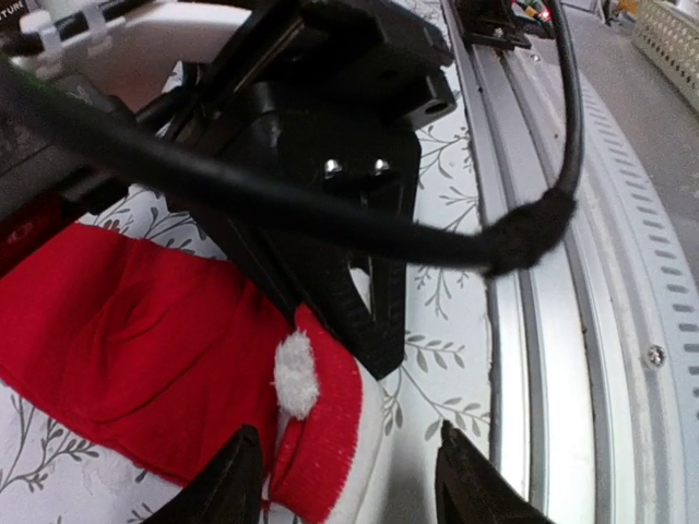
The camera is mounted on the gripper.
[INFO] measured depth of pixel x=512, y=433 (millimetres): 110
[INFO] d(pixel x=147, y=419, pixel x=512, y=433) (millimetres): 126
[INFO] which nearer pixel x=224, y=180 vs pixel x=356, y=329: pixel x=224, y=180
[INFO] sensor-to-pixel x=236, y=114 distance (millimetres): 85
[INFO] pixel x=514, y=325 vs pixel x=147, y=419 closest: pixel x=147, y=419
[INFO] dist pixel x=236, y=114 to pixel x=224, y=180 (millimetres): 64
